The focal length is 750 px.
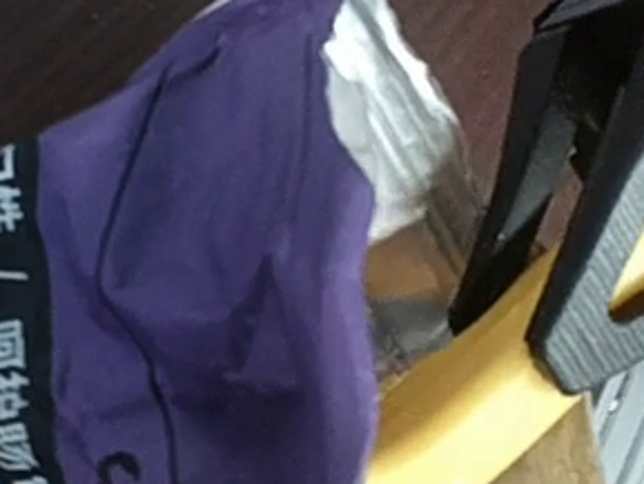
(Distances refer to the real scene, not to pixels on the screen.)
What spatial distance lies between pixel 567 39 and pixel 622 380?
15.12 inches

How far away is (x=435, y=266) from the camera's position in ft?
0.534

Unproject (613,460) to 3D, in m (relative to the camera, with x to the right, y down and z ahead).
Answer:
(0.196, 0.144, 0.463)

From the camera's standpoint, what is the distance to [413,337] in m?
0.161

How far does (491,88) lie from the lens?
53.4 centimetres

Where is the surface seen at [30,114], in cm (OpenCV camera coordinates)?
(-16.1, -7.0, 39.0)

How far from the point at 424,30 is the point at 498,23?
7.6 cm

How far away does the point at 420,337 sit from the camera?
0.162m

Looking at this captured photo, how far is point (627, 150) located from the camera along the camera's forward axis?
0.430ft

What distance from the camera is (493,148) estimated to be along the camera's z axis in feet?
1.684

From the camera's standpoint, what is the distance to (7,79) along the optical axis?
0.392 m

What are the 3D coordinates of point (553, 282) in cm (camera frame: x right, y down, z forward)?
(4.2, 0.8, 13.3)

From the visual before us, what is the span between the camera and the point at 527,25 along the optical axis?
57.7 centimetres

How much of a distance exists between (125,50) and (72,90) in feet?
0.146

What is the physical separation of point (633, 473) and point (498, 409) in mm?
399

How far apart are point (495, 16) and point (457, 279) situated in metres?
0.454

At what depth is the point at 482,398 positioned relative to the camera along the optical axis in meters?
0.133
